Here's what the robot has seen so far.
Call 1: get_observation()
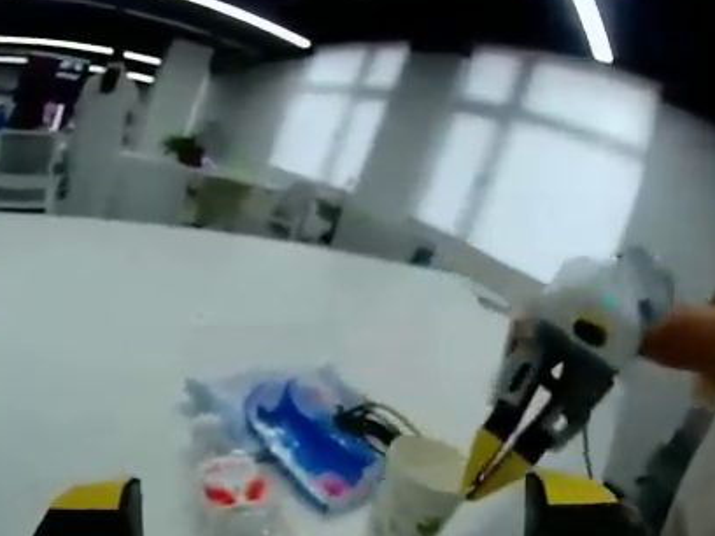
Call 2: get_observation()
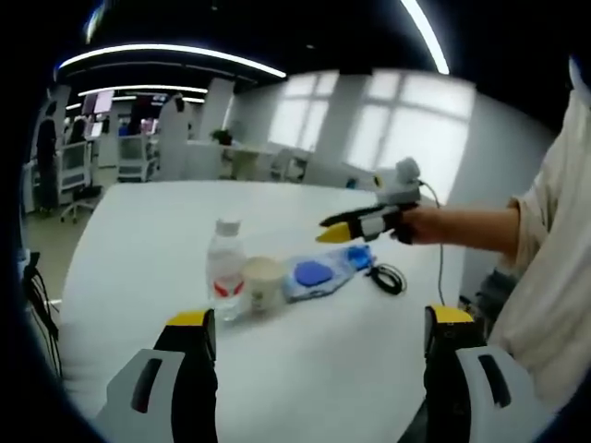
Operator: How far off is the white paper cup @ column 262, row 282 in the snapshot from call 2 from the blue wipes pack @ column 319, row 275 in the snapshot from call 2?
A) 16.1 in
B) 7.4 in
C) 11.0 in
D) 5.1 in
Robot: B)
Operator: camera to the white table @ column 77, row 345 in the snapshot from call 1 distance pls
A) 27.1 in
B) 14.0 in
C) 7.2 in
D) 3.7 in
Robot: B)
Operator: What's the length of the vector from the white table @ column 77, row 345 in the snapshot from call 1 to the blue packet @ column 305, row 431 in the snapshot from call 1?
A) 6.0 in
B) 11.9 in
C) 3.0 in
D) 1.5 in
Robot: B)
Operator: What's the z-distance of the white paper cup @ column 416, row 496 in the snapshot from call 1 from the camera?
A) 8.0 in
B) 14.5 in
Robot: A)
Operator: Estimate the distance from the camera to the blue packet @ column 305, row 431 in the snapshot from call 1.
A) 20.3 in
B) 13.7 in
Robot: B)
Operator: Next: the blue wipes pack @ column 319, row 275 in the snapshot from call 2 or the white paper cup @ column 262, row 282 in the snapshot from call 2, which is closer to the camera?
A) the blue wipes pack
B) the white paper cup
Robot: B)
